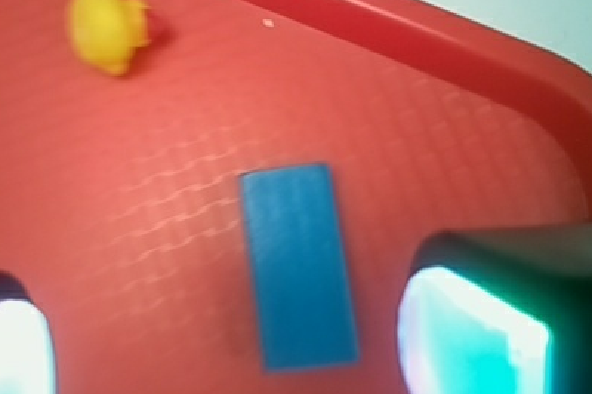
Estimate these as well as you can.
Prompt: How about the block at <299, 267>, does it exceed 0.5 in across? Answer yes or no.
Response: yes

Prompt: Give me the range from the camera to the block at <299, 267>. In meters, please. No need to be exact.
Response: 0.15 m

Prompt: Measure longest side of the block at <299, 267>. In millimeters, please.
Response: 62 mm

